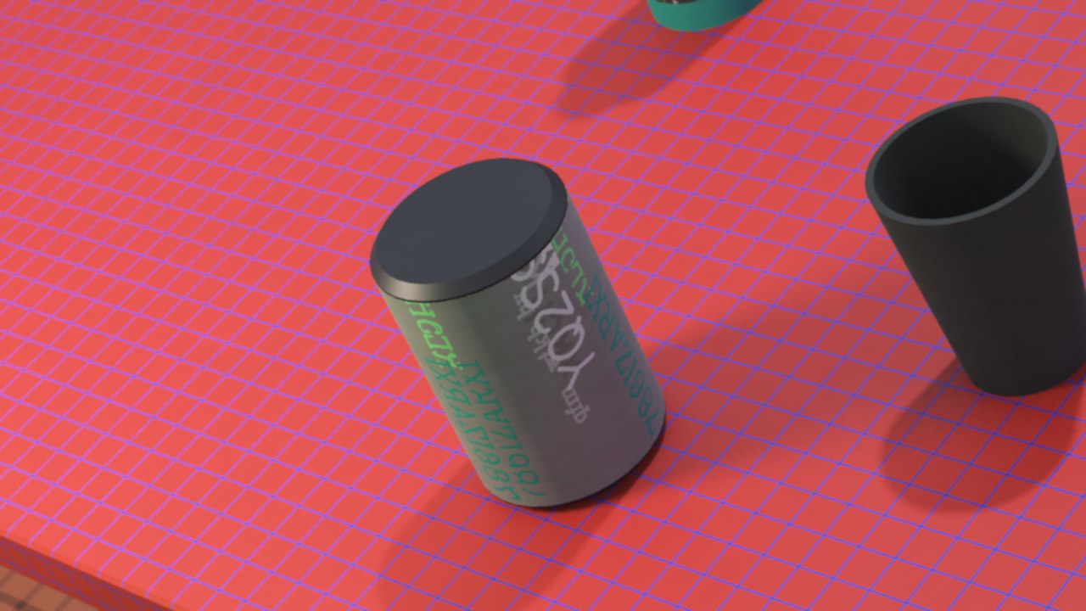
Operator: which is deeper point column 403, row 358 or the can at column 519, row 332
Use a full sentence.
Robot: In this photo, of point column 403, row 358 and the can at column 519, row 332, the more distant one is point column 403, row 358.
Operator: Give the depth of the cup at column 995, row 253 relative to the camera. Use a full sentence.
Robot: The cup at column 995, row 253 lies at roughly 920 mm from the camera.
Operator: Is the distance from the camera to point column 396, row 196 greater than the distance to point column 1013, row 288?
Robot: yep
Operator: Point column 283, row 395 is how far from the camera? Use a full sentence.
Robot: By my estimate, point column 283, row 395 is 1129 mm from the camera.
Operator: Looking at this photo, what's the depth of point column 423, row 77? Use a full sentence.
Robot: The estimated depth of point column 423, row 77 from the camera is 1273 mm.
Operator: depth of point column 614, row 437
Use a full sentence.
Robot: The z-distance from the camera to point column 614, row 437 is 999 mm.
